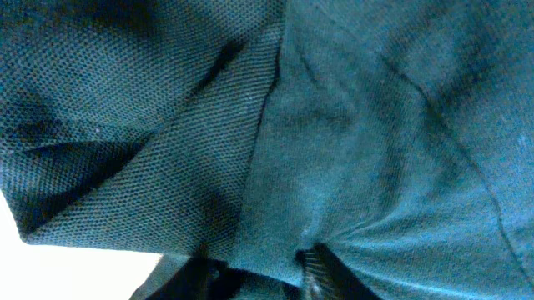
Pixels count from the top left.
* **gripper-frame in-plane fingertip move to the fabric near (x=254, y=128):** 0.2 centimeters left, 4.6 centimeters up
